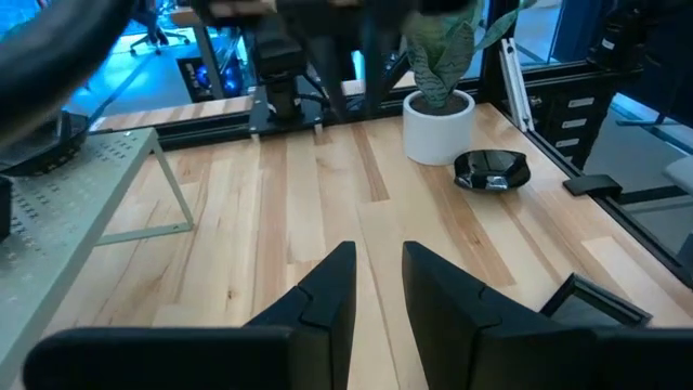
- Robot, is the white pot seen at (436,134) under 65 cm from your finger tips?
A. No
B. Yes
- B. Yes
